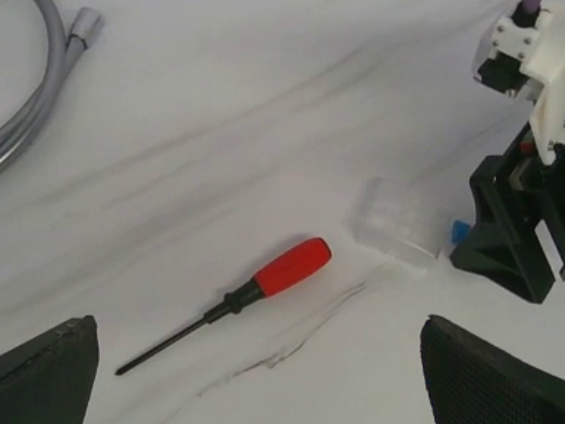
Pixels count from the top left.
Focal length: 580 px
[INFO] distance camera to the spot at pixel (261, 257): 41.7 cm
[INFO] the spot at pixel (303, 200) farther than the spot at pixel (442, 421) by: 31.7 cm
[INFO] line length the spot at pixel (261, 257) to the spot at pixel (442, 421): 29.4 cm
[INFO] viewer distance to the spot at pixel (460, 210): 45.5 cm
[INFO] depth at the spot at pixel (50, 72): 45.4 cm
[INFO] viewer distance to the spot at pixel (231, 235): 42.3 cm
